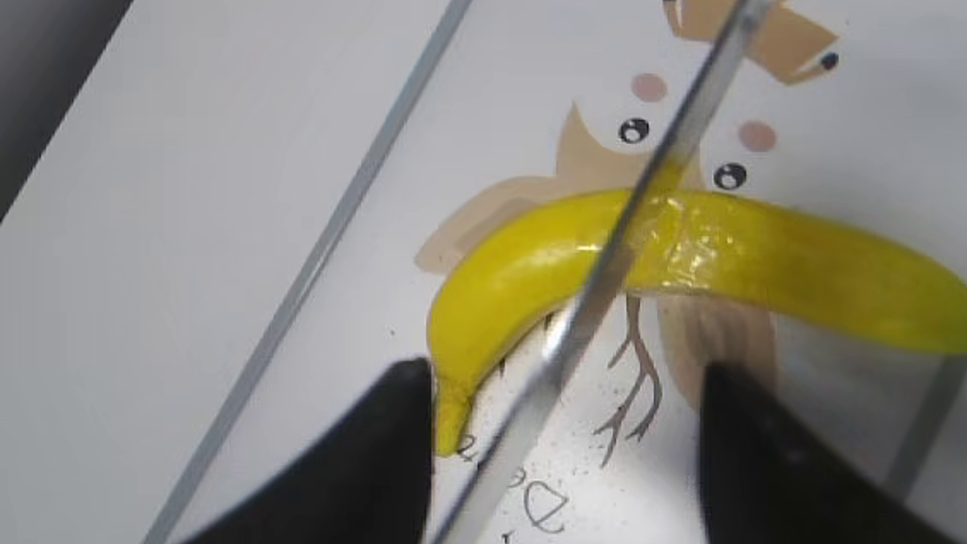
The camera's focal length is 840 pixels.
- How far from the camera would you say the banana @ (827, 272) is?
- 10.2 inches
- Give the horizontal offset in the image from the fingertips to the banana @ (827, 272).
- 3.2 inches to the right
